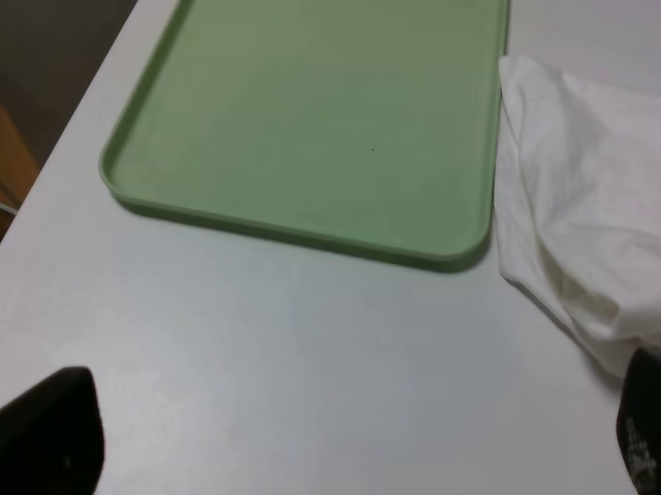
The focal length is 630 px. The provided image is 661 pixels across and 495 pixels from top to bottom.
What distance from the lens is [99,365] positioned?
1.192 feet

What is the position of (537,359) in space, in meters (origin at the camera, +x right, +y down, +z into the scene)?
(0.123, 0.069, 0.375)

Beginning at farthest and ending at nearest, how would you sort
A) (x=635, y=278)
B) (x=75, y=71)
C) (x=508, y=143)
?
(x=75, y=71) → (x=508, y=143) → (x=635, y=278)

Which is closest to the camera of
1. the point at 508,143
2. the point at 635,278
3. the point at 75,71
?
the point at 635,278

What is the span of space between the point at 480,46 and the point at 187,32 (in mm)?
238

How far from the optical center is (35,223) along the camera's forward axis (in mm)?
414

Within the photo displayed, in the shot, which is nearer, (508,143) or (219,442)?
(219,442)

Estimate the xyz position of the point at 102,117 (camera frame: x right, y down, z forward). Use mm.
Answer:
(-167, -93, 464)

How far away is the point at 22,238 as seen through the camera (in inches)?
16.03

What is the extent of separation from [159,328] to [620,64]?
1.346 ft

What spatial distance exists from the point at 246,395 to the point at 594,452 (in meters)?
0.20

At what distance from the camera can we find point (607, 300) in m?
0.33

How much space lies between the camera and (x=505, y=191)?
0.44m

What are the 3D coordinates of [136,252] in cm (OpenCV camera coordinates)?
(-12.4, 0.5, 40.5)

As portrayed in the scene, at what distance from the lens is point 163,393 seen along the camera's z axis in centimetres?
35.6

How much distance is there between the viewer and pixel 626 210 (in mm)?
414

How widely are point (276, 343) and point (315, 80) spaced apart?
219 mm

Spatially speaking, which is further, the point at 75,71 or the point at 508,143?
the point at 75,71

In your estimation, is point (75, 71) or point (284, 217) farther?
point (75, 71)

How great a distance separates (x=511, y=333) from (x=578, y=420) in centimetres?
6.0

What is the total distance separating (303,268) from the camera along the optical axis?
40.2 centimetres

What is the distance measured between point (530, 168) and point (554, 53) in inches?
5.48

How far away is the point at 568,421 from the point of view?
1.169 ft
